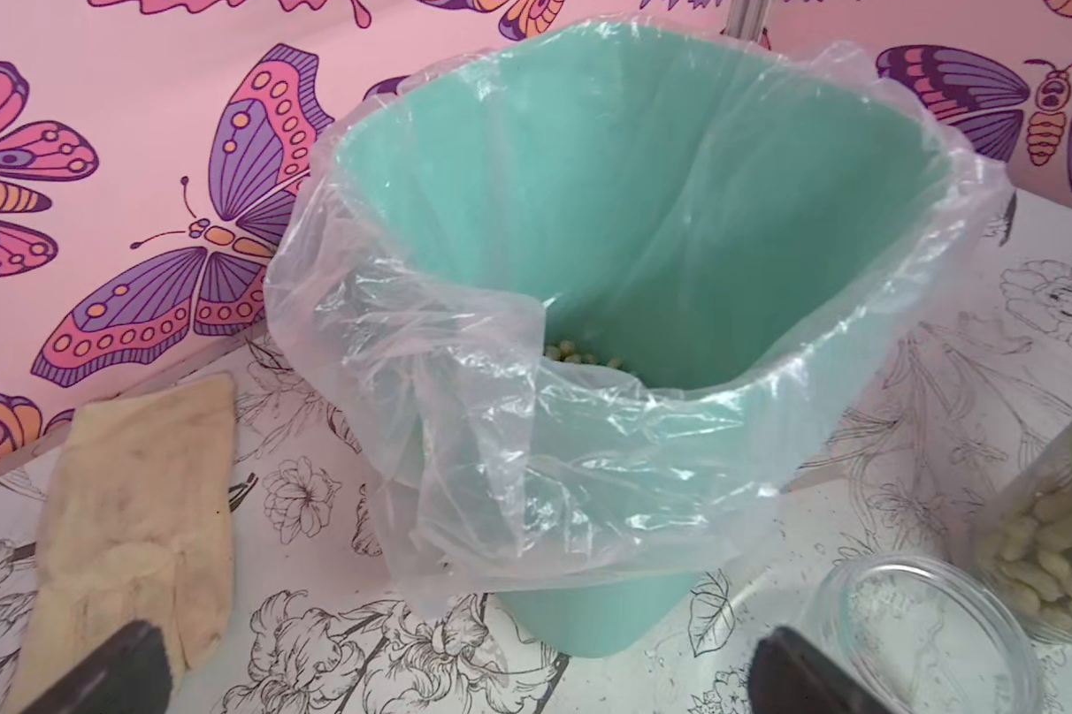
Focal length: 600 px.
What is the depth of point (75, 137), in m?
0.429
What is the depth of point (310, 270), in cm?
21.2
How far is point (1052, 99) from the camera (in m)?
0.592
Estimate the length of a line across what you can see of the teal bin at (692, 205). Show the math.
Actual span ≈ 21.9 cm
Edges: (343, 121), (816, 451)
Apparent span = sqrt((816 - 343)^2 + (451 - 121)^2) = 577 px
